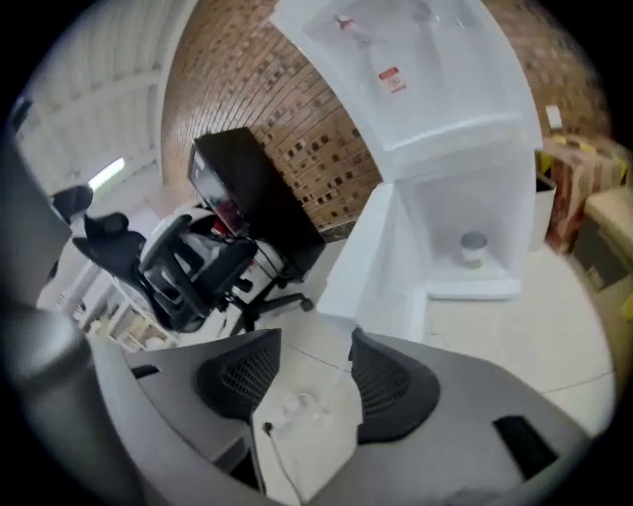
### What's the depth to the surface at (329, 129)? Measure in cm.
The camera is 62 cm from the surface at (329, 129).

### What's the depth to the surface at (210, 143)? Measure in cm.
The camera is 60 cm from the surface at (210, 143).

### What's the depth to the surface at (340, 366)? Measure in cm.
The camera is 44 cm from the surface at (340, 366).

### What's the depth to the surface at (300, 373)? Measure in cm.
The camera is 49 cm from the surface at (300, 373).

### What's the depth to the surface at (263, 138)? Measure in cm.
The camera is 80 cm from the surface at (263, 138).

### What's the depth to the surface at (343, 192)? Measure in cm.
The camera is 84 cm from the surface at (343, 192).

